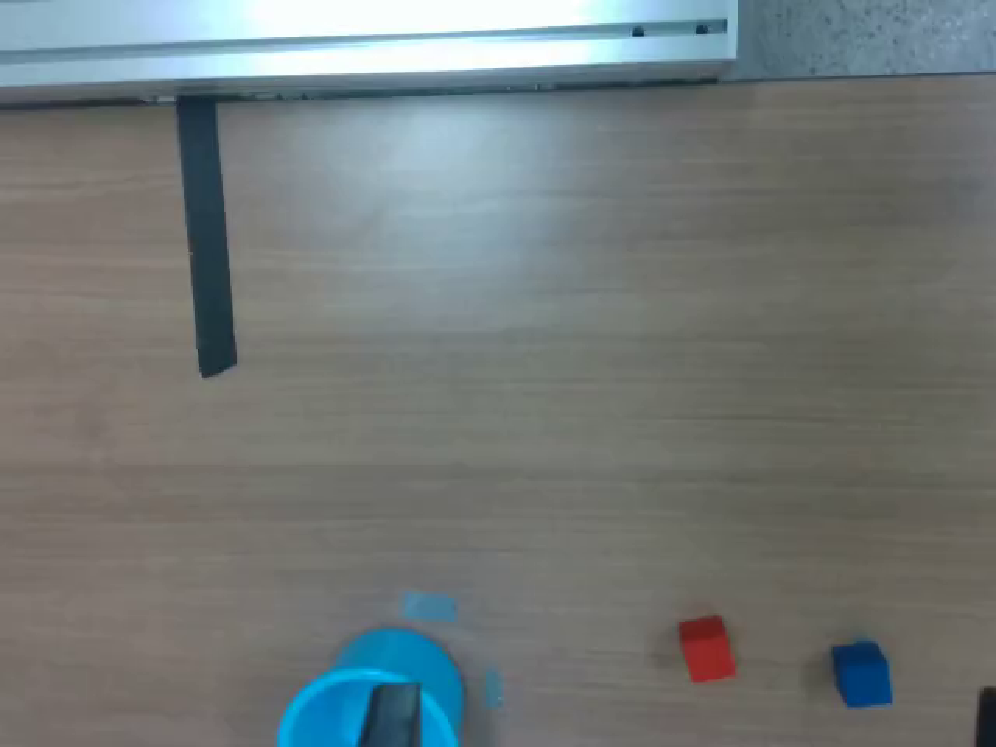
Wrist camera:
need width of the small dark blue cube
Use metres.
0.028
How far from the camera would you say the small dark blue cube is in metres?
0.527
